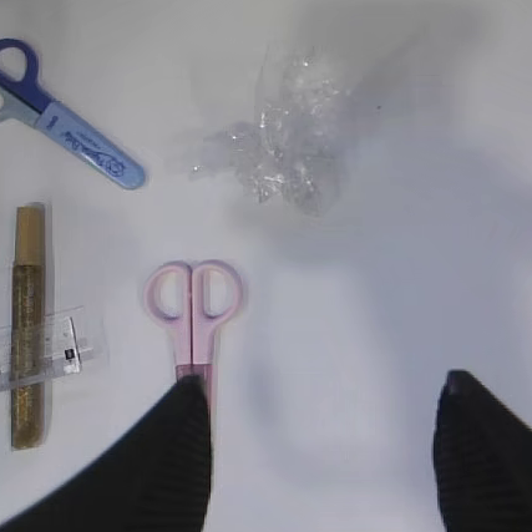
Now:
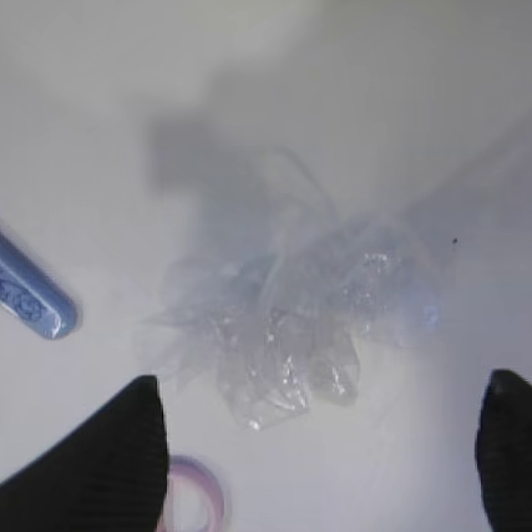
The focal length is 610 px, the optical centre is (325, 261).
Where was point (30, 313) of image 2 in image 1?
[116, 172]
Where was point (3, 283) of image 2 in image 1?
[99, 154]
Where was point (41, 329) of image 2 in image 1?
[123, 182]
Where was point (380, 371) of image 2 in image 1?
[338, 190]
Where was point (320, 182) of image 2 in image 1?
[293, 78]
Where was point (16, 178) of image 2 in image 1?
[107, 95]
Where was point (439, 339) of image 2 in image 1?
[372, 165]
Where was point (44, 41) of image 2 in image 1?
[125, 14]
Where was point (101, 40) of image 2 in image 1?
[159, 10]
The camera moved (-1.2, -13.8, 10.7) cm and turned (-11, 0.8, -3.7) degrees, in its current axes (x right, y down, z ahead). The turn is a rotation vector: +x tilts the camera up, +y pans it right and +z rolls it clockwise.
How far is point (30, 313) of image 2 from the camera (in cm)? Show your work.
Match in image 1: (116, 172)
Lens distortion: small
Without the rotation = (116, 172) rotated by (11, -0.8, 3.7) degrees = (106, 32)
Parallax in y = 32 - 313 = -281 px
Pixels from centre = 32 - 261 = -229 px
Depth = (focal length * move down - pixels from centre * move ahead) / parallax = (610 * (-13.8) - (-229) * 10.7) / (-281) = (-8418 - (-2450.3)) / (-281) = -5967.7 / (-281) = 21.2 cm
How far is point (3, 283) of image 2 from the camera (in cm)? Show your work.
Match in image 1: (99, 154)
Lens distortion: small
Without the rotation = (99, 154) rotated by (11, -0.8, 3.7) degrees = (88, 11)
Parallax in y = 11 - 283 = -272 px
Pixels from centre = 11 - 261 = -250 px
Depth = (focal length * move down - pixels from centre * move ahead) / parallax = (610 * (-13.8) - (-250) * 10.7) / (-272) = (-8418 - (-2675)) / (-272) = -5743 / (-272) = 21.1 cm
